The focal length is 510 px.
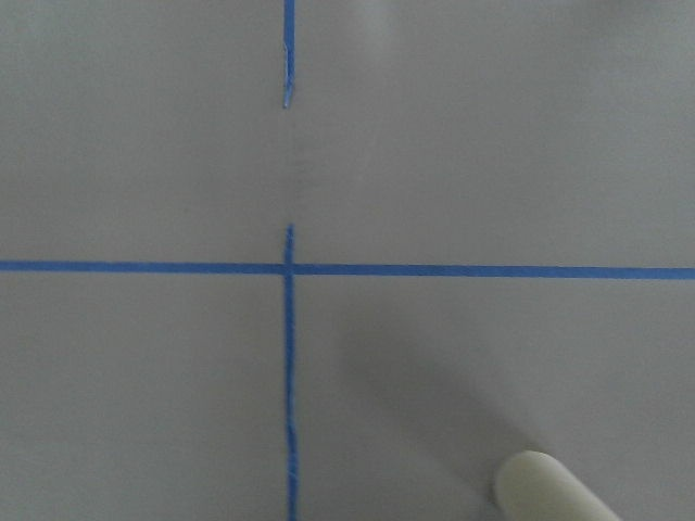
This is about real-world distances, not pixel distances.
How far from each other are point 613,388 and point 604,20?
0.320 metres

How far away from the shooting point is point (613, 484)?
43.7 cm

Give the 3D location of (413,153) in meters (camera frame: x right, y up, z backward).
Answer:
(0.059, 0.103, -0.453)

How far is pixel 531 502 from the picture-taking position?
1.237 ft

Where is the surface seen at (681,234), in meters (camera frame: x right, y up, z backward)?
(0.287, 0.030, -0.438)

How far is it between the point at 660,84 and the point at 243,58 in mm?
367

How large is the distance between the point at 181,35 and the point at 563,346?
0.441 meters

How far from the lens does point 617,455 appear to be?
0.437 meters

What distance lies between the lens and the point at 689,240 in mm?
438

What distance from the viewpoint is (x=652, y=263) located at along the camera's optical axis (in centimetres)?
43.9

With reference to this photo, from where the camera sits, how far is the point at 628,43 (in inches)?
17.45

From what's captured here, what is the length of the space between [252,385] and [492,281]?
23.2 cm

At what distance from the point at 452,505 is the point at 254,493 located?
17.5cm

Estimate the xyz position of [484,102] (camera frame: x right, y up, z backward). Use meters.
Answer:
(0.121, 0.147, -0.450)

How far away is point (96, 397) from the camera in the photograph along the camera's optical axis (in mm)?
468

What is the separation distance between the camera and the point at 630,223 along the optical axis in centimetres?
44.1

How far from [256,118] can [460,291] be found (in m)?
0.240

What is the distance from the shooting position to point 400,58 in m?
0.455
